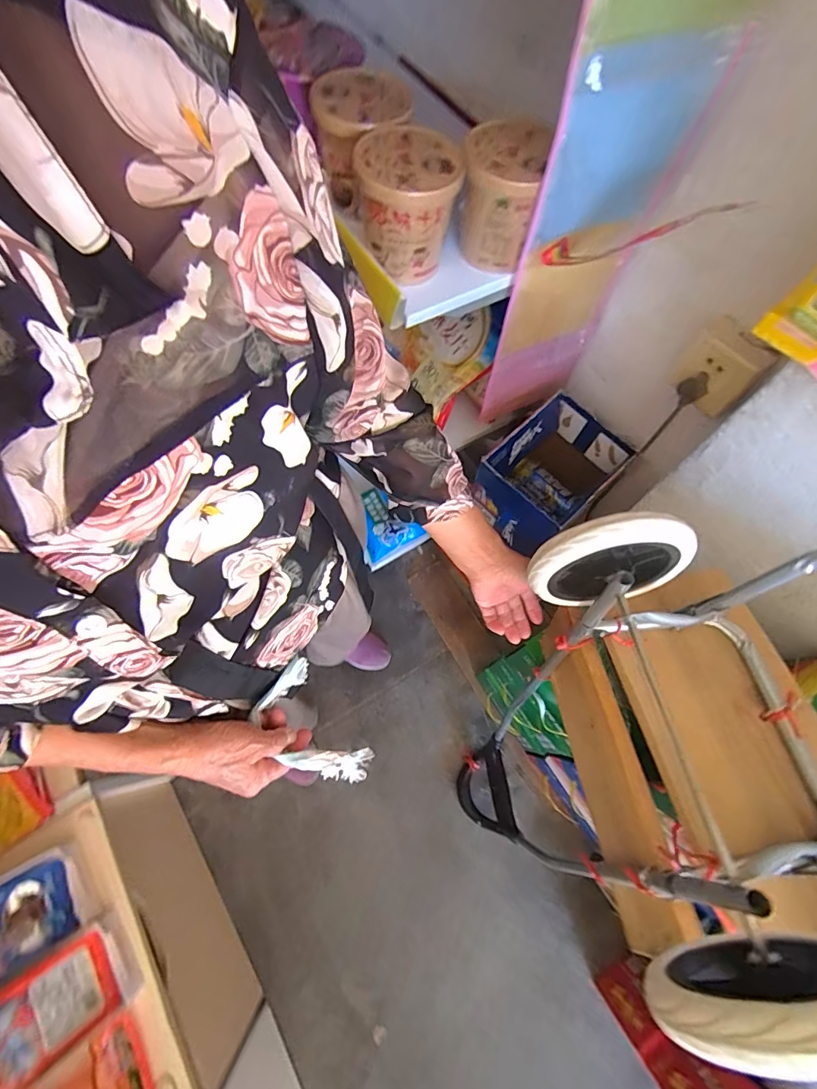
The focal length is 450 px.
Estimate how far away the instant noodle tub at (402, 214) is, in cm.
52.5
